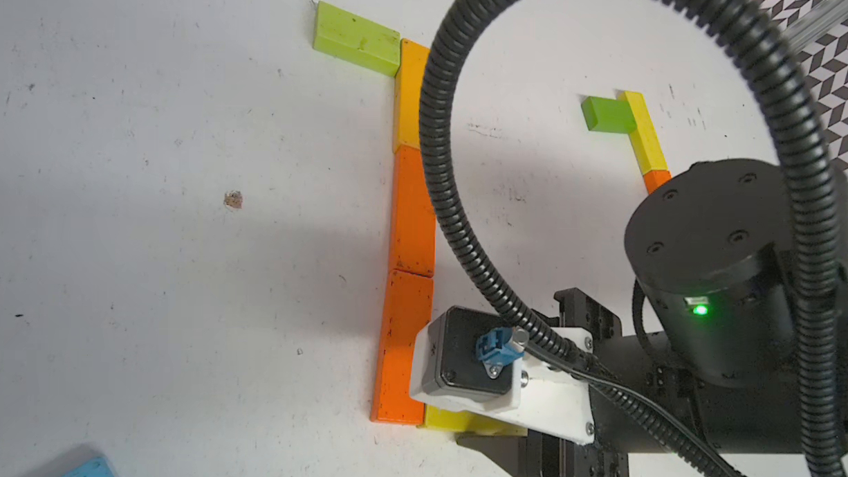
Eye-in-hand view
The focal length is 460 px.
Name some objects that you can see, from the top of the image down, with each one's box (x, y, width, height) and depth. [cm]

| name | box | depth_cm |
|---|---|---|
| green block | [313, 2, 87, 74] | 33.3 |
| green block | [582, 97, 54, 37] | 47.1 |
| orange block | [389, 145, 47, 133] | 32.0 |

